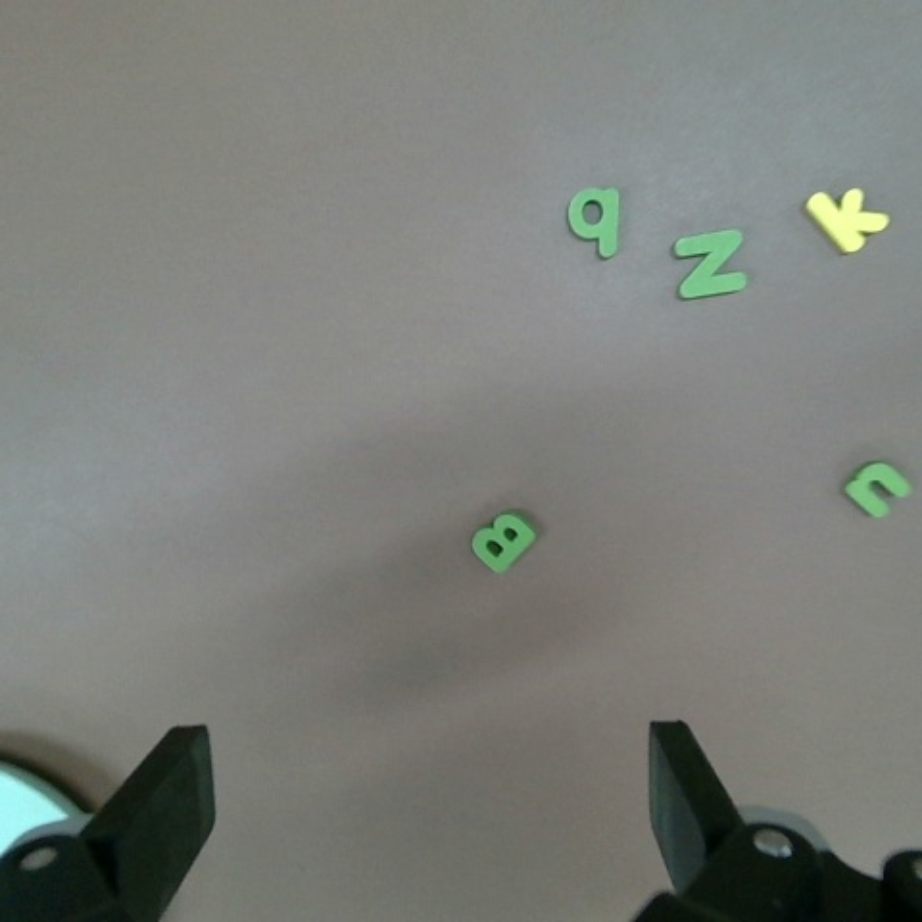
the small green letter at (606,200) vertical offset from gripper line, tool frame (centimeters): 17 up
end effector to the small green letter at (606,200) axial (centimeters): 22
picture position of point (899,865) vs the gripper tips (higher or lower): lower
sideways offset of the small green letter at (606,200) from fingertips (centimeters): 7 right
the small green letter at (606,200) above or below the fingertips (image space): above
